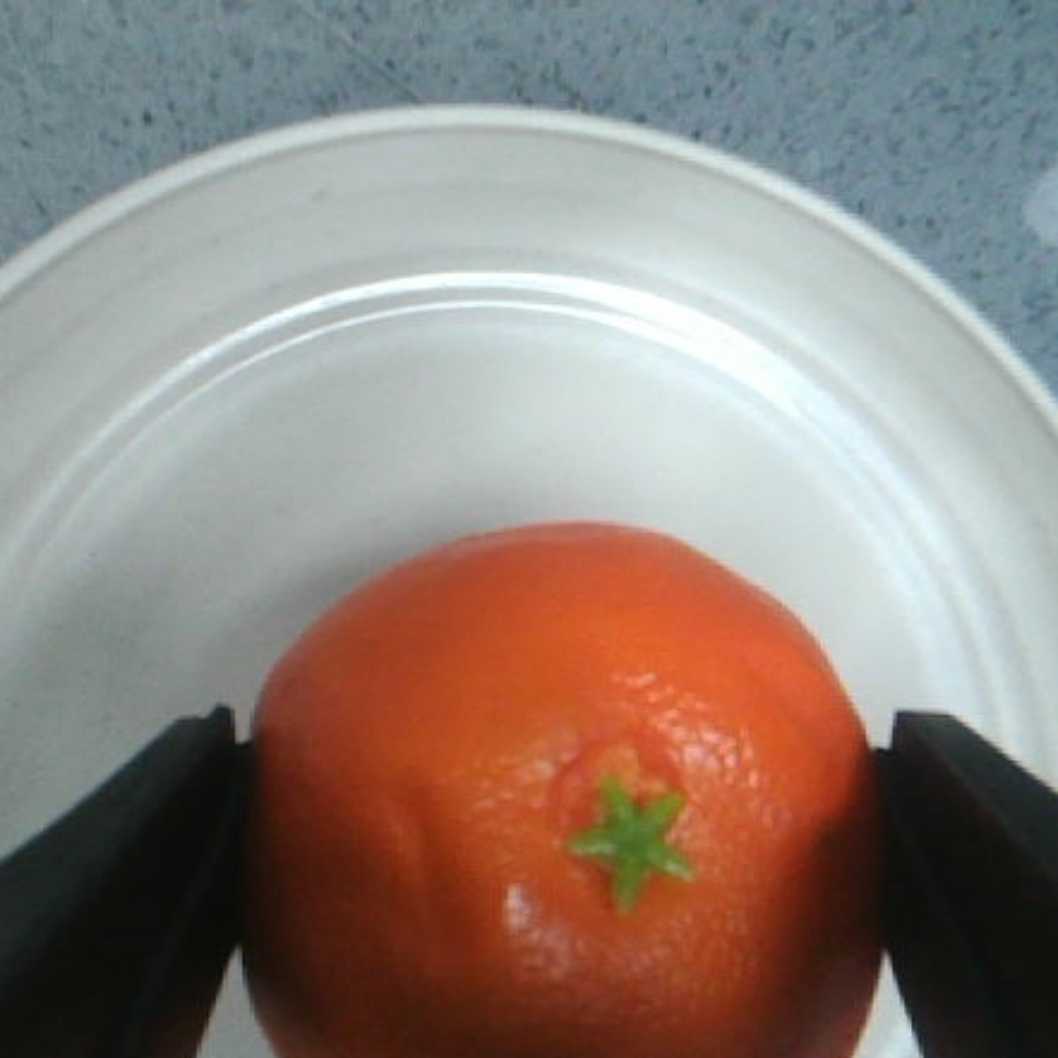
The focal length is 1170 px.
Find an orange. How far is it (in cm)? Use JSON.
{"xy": [564, 828], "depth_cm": 9.4}
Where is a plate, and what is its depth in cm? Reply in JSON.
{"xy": [339, 346], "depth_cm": 18.3}
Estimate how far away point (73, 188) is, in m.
0.187
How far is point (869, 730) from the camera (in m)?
0.188
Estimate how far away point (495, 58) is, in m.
0.209
